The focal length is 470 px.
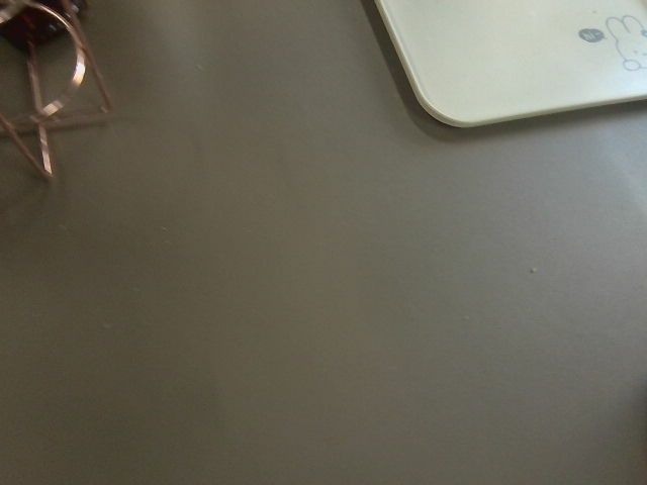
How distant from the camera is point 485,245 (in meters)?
0.334

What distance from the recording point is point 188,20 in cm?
36.6

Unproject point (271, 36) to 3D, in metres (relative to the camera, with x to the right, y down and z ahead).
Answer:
(-0.042, -0.166, 0.374)

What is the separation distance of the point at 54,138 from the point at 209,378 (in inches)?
7.49

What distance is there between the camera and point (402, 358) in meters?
0.295

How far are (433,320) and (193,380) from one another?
153 millimetres

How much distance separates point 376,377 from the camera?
288mm

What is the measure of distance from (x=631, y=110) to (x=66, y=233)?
458mm

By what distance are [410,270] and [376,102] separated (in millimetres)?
138

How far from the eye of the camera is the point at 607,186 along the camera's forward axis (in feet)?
1.221

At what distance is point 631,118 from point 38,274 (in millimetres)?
471

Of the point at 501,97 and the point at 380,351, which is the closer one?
the point at 380,351

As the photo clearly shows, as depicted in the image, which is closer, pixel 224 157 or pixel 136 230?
pixel 136 230

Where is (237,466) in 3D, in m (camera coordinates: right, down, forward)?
(-0.048, 0.122, 0.258)

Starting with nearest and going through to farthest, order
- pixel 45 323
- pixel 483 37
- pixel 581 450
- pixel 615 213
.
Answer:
pixel 45 323
pixel 581 450
pixel 615 213
pixel 483 37

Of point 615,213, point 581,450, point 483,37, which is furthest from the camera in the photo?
point 483,37

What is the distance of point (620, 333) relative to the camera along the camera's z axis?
0.325 m

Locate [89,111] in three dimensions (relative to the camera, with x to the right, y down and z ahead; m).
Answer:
(-0.161, -0.092, 0.323)

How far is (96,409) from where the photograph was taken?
0.257 meters

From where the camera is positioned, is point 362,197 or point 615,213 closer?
point 362,197

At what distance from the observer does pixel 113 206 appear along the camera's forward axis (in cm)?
30.1

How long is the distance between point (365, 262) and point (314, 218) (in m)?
0.045

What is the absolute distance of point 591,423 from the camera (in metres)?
0.298
